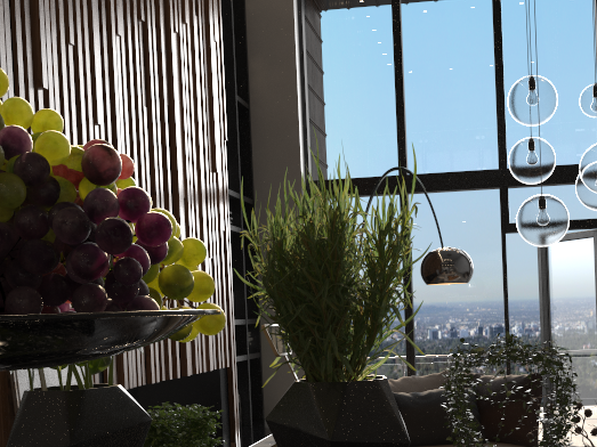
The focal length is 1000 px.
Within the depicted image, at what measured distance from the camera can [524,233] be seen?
4483 mm

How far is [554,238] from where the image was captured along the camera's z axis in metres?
4.45

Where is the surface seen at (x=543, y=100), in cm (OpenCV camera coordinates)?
(116, -57, 475)

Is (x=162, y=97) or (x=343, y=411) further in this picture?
(x=162, y=97)

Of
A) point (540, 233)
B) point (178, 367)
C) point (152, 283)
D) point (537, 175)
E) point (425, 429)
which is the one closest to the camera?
point (152, 283)

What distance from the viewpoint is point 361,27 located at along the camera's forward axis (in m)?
8.97

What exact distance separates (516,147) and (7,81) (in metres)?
4.55

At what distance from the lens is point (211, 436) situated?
677 cm

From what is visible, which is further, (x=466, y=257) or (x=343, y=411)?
(x=466, y=257)

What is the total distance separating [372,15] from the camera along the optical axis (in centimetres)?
896

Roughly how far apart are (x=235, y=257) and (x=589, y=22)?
3.59 m

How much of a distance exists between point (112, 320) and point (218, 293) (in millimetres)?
6313

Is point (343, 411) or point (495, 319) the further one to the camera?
point (495, 319)

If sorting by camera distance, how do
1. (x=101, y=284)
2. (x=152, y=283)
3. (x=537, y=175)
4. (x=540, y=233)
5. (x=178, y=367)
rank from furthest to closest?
(x=178, y=367) > (x=537, y=175) > (x=540, y=233) > (x=152, y=283) > (x=101, y=284)

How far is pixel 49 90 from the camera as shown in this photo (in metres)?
4.45

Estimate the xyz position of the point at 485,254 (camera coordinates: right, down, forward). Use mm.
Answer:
(1618, 272, 8587)

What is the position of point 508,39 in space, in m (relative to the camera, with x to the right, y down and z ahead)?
(1.80, -1.56, 8.71)

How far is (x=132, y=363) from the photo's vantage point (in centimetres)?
517

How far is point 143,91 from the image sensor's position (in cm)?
569

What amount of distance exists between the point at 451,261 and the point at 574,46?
3.56 metres

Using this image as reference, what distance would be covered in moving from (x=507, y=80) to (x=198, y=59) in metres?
3.10

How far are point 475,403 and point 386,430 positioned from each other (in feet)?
19.9

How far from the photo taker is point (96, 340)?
59cm
